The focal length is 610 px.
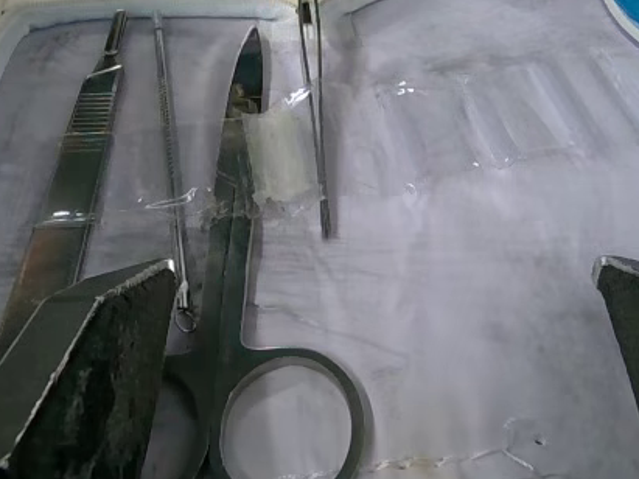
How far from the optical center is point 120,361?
0.08 metres

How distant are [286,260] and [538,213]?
0.157ft

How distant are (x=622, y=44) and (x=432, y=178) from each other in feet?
0.22

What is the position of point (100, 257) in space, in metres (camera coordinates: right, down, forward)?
(-0.040, 0.003, 0.111)

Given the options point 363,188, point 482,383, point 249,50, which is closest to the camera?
point 482,383

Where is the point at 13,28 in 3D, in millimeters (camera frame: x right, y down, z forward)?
(-82, -56, 163)

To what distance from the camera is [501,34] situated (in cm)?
15.3

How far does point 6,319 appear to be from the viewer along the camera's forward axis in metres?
0.10

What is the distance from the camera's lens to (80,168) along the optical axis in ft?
0.41

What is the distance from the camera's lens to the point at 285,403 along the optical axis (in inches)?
3.57

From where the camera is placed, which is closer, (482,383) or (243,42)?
(482,383)

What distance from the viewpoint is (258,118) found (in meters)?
0.14

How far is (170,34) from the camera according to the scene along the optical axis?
6.27 inches

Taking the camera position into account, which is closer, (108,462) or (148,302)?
(108,462)

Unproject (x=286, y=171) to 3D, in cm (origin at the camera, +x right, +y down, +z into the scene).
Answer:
(-0.7, -1.4, 12.3)

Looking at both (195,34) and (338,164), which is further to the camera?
(195,34)

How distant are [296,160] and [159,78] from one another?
0.144ft

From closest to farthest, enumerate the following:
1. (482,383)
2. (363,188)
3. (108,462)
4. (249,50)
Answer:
1. (108,462)
2. (482,383)
3. (363,188)
4. (249,50)

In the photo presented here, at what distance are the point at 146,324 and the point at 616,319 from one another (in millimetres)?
71

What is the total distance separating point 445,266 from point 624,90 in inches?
2.60

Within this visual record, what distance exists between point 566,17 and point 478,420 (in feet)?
0.37

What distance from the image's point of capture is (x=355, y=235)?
112 mm

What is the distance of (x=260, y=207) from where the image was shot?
118 mm
